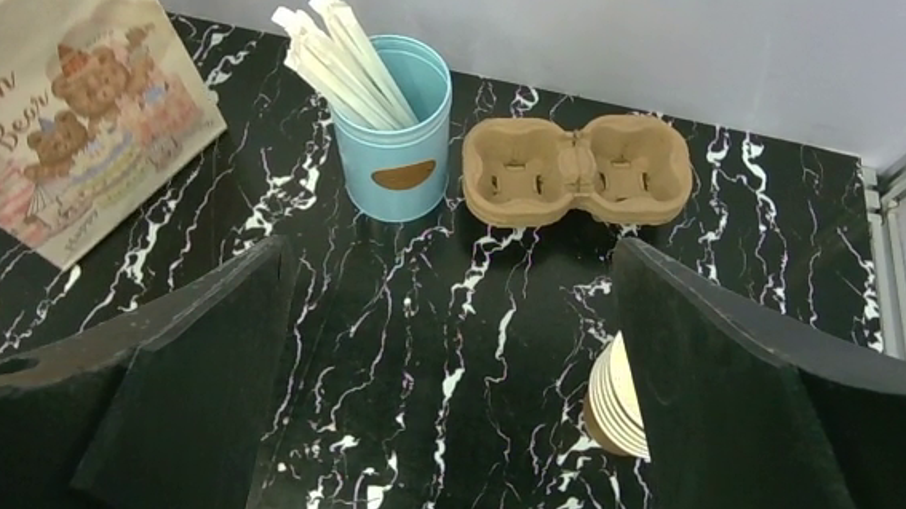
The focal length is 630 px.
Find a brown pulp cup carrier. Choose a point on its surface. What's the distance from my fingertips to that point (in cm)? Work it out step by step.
Where the fingertips would meet: at (451, 252), depth ≈ 14.9 cm
Brown pulp cup carrier: at (620, 168), depth ≈ 63.5 cm
Ahead = object depth - fingertip depth = 63.5 - 14.9 = 48.6 cm
Right of the fingertips ≈ 16.6 cm
Down from the fingertips ≈ -2.2 cm
Total distance = √(ahead² + right² + down²) = √(48.6² + 16.6² + (-2.2)²) = 51.4 cm
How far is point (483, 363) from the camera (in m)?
0.559
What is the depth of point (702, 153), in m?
0.685
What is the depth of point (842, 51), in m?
0.579
